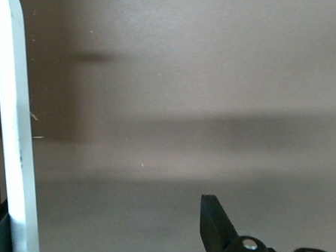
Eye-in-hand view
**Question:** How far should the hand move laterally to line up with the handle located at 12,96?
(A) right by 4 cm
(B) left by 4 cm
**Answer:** (B) left by 4 cm

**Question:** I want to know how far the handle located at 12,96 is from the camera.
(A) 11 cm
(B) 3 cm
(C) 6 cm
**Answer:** (A) 11 cm

